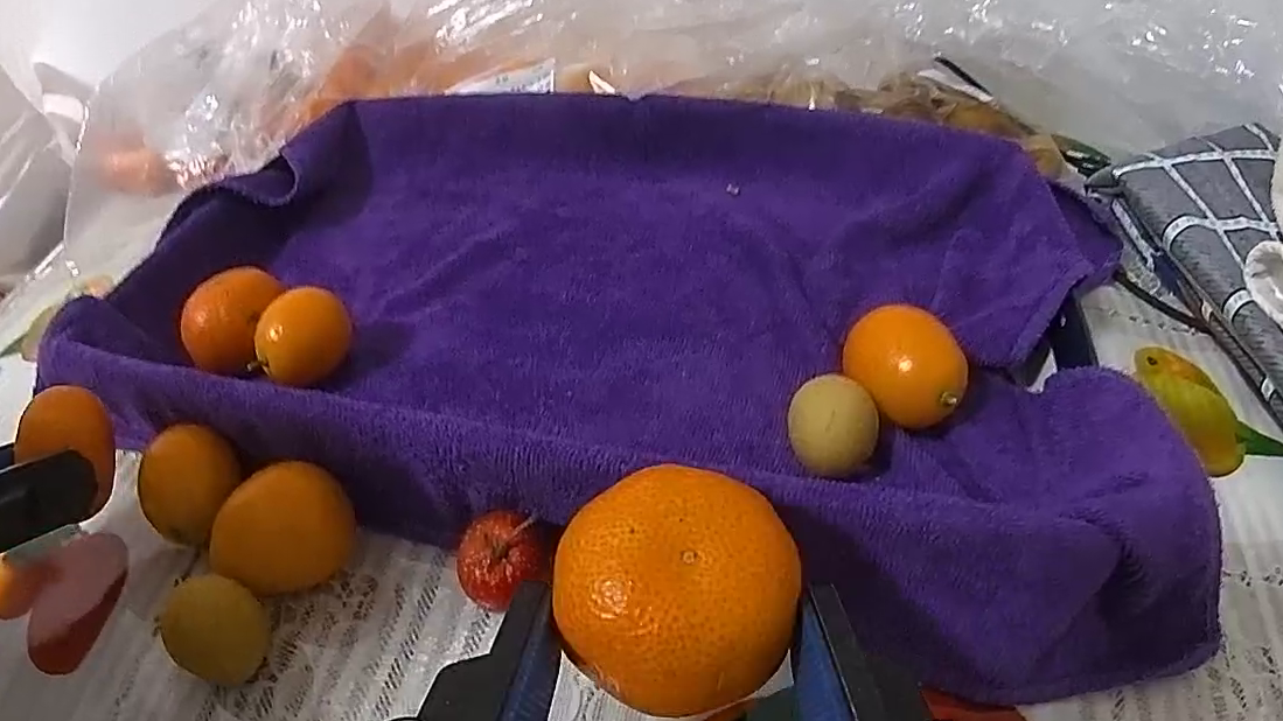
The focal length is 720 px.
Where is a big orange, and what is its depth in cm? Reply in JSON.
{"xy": [676, 576], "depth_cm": 10.3}
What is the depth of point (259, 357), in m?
0.200
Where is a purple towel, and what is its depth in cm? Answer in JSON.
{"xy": [579, 287], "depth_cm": 24.2}
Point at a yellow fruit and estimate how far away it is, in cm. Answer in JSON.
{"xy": [287, 524], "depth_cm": 15.0}
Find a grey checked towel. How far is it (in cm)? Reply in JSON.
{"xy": [1189, 203], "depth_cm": 23.0}
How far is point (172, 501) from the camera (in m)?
0.158
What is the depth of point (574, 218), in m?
0.277
